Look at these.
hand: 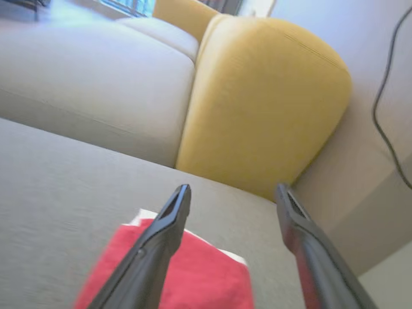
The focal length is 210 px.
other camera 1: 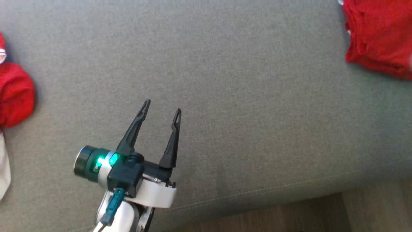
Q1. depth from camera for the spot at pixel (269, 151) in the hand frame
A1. around 19 inches

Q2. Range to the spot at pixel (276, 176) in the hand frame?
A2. around 20 inches

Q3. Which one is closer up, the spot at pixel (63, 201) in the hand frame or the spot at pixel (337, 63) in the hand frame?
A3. the spot at pixel (63, 201) in the hand frame

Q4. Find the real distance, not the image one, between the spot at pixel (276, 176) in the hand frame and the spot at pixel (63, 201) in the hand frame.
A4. around 16 inches

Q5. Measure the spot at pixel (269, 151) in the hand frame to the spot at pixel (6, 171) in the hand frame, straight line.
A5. around 17 inches

